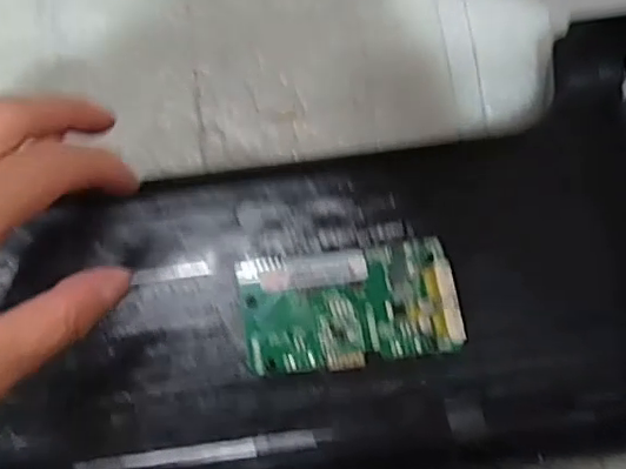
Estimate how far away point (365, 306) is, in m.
0.290
